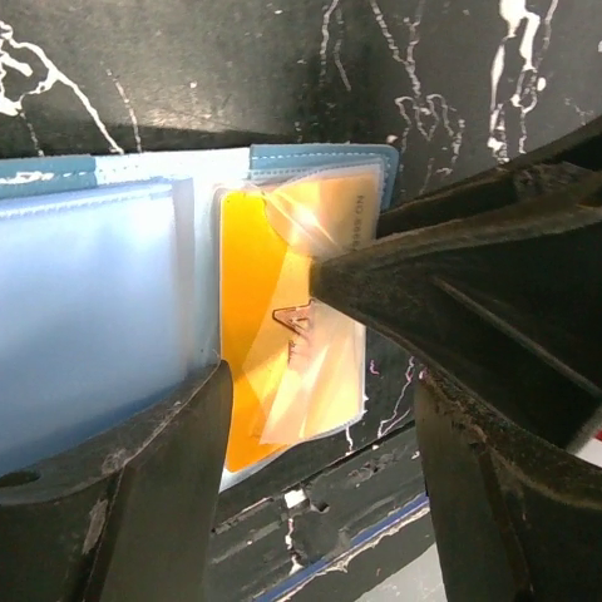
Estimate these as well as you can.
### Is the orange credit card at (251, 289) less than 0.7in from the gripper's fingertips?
No

